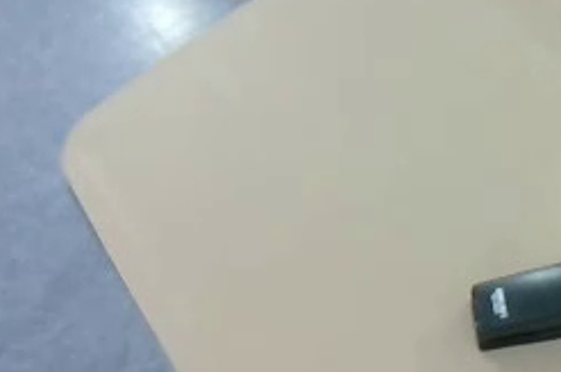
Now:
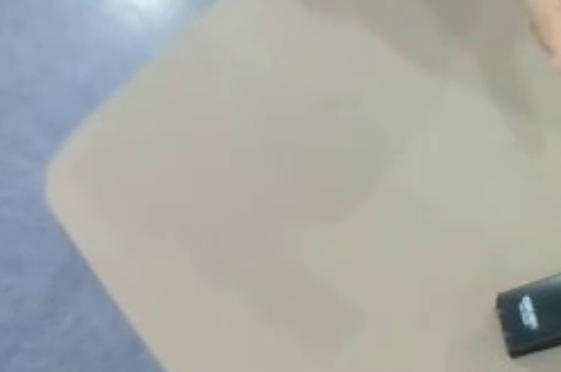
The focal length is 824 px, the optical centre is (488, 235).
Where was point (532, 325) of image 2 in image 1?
[502, 315]
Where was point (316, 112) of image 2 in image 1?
[323, 111]
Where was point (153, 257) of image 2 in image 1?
[154, 228]
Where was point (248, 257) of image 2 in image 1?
[243, 236]
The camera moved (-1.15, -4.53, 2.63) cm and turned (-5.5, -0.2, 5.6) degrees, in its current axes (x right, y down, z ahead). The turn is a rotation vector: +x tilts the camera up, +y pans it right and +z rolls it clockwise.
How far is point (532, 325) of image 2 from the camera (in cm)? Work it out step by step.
In image 1: (502, 315)
Lens distortion: small
Without the rotation = (502, 315) rotated by (5.5, 0.2, -5.6) degrees = (509, 234)
Disparity in y = 234 - 325 = -91 px
Pixels from centre = 234 - 235 = -1 px
Depth = (focal length * move down - pixels from centre * move ahead) / disparity = (824 * (-4.53) - (-1) * 2.63) / (-91) = (-3732.72 - (-2.63)) / (-91) = -3730.09 / (-91) = 41.0 cm
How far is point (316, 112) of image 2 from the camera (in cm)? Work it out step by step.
In image 1: (323, 111)
Lens distortion: small
Without the rotation = (323, 111) rotated by (5.5, 0.2, -5.6) degrees = (308, 46)
Disparity in y = 46 - 112 = -66 px
Pixels from centre = 46 - 235 = -189 px
Depth = (focal length * move down - pixels from centre * move ahead) / disparity = (824 * (-4.53) - (-189) * 2.63) / (-66) = (-3732.72 - (-497.07)) / (-66) = -3235.65 / (-66) = 49.0 cm
